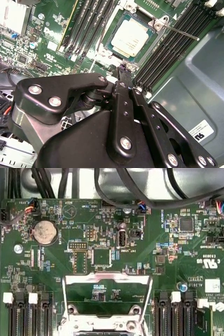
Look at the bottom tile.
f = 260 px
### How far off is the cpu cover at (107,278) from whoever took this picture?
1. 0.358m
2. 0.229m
2

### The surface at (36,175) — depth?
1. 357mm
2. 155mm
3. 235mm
3

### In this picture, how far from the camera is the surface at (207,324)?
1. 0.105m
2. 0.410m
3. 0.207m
3

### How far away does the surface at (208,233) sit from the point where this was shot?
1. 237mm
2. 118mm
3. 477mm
1

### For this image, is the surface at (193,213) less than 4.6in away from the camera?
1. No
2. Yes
1

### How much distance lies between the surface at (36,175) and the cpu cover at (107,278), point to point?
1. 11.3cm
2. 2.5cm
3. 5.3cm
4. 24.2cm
1

